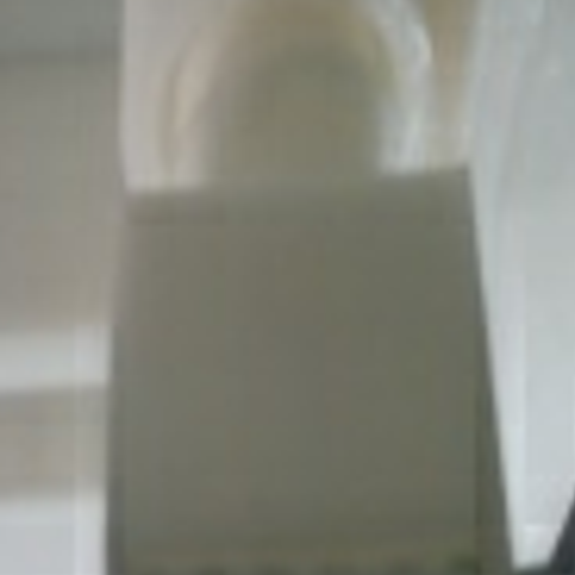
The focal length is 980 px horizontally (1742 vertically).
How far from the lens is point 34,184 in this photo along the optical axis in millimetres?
126

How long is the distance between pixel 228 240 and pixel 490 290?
49 millimetres

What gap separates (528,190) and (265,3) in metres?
0.037

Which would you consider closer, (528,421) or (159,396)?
(159,396)

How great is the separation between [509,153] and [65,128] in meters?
0.057

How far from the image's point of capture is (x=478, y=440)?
7.2 cm

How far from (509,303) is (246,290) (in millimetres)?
51

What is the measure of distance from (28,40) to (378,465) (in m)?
0.076

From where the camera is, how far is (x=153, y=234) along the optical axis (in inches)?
3.26

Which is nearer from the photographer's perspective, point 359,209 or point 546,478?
point 359,209

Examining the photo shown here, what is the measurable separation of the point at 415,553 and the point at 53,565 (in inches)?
3.33

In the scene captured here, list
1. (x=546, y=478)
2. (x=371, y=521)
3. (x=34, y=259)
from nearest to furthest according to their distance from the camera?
(x=371, y=521) → (x=34, y=259) → (x=546, y=478)

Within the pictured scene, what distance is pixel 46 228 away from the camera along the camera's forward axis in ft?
0.408

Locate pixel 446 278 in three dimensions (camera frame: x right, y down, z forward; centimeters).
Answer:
(1.3, 0.0, 8.3)

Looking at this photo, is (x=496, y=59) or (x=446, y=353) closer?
(x=446, y=353)

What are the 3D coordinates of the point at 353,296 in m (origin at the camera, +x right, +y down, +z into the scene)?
(0.005, 0.000, 0.082)

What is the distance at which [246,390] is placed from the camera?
0.080 meters

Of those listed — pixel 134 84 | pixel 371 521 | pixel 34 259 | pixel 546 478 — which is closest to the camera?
pixel 371 521

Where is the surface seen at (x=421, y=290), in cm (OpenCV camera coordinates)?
(1.1, 0.0, 8.2)

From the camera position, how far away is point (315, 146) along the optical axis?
0.094 metres

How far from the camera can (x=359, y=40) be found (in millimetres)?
95

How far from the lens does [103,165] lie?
128 mm

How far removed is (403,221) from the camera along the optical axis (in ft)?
0.276
